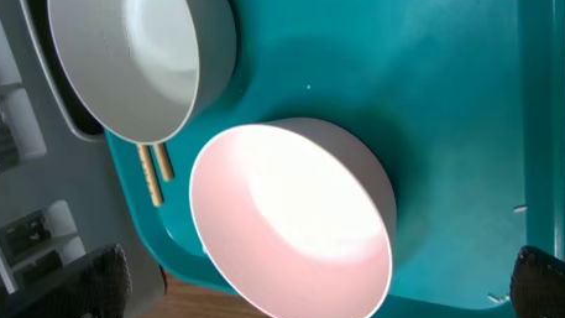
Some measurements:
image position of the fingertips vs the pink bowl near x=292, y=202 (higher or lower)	lower
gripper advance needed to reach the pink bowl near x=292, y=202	13.8 cm
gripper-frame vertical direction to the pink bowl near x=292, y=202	down
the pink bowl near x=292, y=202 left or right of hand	left
